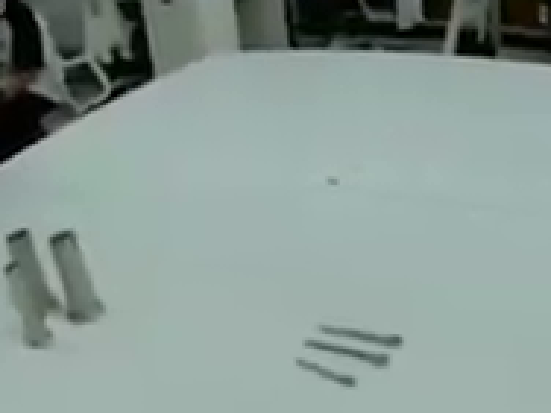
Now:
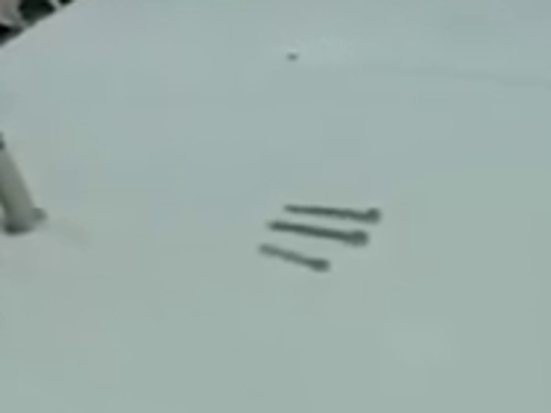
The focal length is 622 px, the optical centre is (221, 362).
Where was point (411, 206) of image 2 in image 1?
[432, 330]
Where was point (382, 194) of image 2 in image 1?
[406, 319]
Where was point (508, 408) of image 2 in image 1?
out of view
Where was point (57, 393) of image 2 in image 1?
out of view
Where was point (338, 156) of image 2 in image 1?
[368, 282]
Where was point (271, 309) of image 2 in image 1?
out of view
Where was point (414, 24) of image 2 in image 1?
[446, 153]
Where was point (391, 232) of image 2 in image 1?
[411, 356]
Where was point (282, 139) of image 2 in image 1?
[320, 261]
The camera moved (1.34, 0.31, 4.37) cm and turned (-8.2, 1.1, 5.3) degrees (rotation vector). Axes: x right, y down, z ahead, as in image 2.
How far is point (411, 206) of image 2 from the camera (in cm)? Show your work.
In image 1: (432, 330)
Lens distortion: too large to triangulate
Estimated depth ~ 30.6 cm
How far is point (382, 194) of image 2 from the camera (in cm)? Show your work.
In image 1: (406, 319)
Lens distortion: too large to triangulate
Estimated depth ~ 31.7 cm
